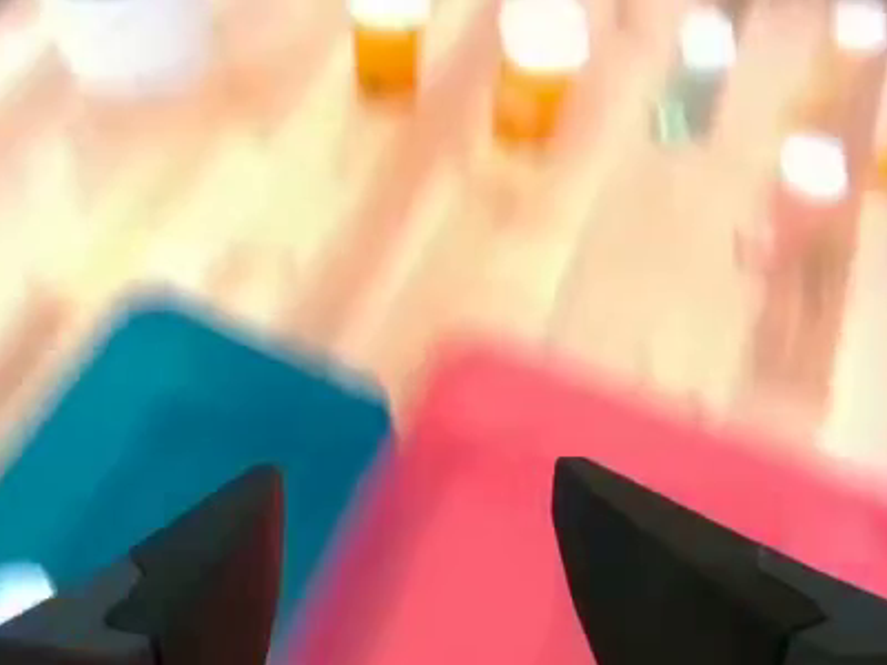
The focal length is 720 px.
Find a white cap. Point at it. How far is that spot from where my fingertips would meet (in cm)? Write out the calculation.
Where the fingertips would meet: pixel (414, 491), depth ≈ 11.0 cm
White cap: pixel (542, 16), depth ≈ 38.3 cm
Forward = object depth - fingertip depth = 38.3 - 11.0 = 27.3 cm
Right of the fingertips ≈ 9.4 cm
Down from the fingertips ≈ -20.7 cm
Total distance = sqrt(forward^2 + right^2 + down^2) = sqrt(27.3^2 + 9.4^2 + (-20.7)^2) = 35.5 cm
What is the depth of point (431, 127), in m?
0.43
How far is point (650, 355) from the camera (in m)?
0.36
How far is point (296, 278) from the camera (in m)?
0.38
